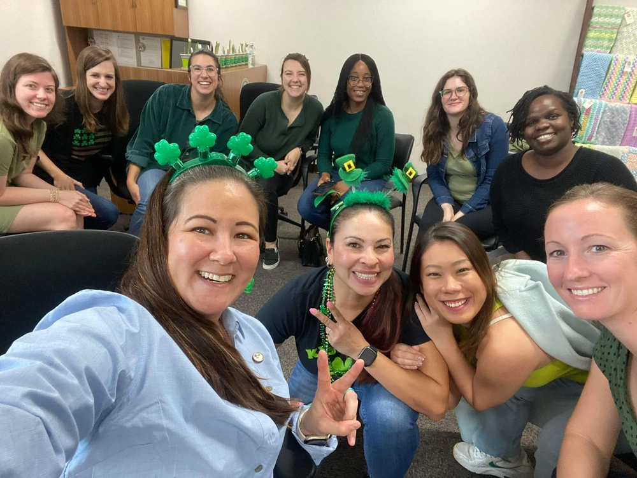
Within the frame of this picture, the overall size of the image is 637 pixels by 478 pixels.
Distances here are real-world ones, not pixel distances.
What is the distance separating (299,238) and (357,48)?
95.6 inches

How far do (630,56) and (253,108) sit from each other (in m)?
3.25

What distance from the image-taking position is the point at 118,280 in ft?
3.58

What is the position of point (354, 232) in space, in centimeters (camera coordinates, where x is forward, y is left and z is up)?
(139, -12, 2)

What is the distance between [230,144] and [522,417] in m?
1.30

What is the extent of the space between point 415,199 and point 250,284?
1.74 m

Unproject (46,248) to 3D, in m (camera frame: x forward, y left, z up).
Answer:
(0.99, 0.63, -0.02)

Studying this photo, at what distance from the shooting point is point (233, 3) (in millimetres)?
4438

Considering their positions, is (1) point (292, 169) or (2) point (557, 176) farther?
(1) point (292, 169)

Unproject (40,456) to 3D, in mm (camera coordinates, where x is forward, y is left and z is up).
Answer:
(484, 317, -248)

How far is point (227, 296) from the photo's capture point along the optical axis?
32.7 inches

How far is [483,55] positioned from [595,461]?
13.3 ft

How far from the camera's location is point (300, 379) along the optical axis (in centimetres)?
155

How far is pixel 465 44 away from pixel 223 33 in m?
2.53

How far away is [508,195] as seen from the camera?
1972 mm

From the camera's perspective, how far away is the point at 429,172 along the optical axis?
2664mm

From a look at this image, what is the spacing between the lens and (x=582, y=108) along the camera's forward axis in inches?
146

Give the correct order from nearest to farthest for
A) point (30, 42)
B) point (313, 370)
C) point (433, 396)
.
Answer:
point (433, 396), point (313, 370), point (30, 42)

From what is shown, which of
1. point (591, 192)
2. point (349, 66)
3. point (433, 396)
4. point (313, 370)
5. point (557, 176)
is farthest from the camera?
point (349, 66)

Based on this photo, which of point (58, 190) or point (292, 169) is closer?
point (58, 190)

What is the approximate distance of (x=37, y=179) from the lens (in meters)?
2.21

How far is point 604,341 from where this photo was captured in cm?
106

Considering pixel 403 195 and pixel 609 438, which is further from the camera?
pixel 403 195
